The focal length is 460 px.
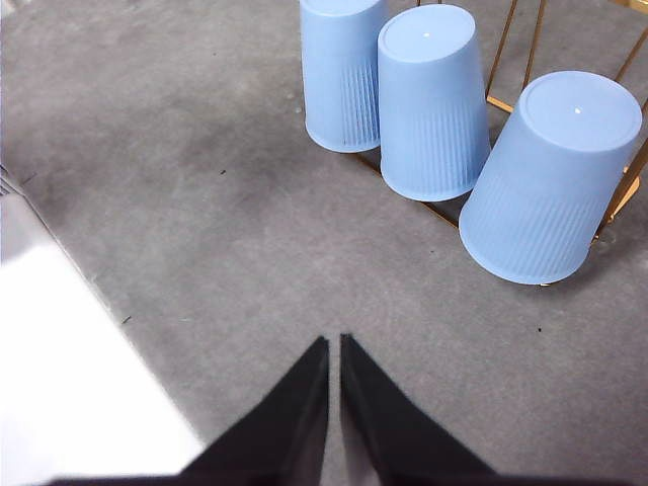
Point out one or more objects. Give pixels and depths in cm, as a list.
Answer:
- cups (431, 99): 27.2 cm

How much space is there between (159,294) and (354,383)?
32.0cm

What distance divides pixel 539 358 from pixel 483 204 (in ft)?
0.392

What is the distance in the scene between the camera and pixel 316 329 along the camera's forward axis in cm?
34.1

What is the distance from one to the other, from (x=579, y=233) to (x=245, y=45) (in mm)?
426

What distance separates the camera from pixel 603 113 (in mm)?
214

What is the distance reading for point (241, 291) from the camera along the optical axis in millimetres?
368

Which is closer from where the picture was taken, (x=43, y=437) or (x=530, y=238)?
(x=530, y=238)

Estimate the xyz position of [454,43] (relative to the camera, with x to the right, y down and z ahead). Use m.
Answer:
(0.069, -0.112, 0.258)

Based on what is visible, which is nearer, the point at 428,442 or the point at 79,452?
the point at 428,442

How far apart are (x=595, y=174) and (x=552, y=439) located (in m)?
0.166

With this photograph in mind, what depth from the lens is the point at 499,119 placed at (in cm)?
41.2

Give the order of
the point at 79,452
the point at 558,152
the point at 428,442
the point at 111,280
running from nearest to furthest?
the point at 428,442
the point at 558,152
the point at 79,452
the point at 111,280

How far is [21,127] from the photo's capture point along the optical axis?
51.8 centimetres

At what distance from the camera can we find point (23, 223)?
443 millimetres

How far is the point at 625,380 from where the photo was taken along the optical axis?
29.1cm

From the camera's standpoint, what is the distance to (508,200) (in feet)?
0.803

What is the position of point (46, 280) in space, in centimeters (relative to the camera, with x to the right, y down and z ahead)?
(-25.1, 3.5, 40.3)
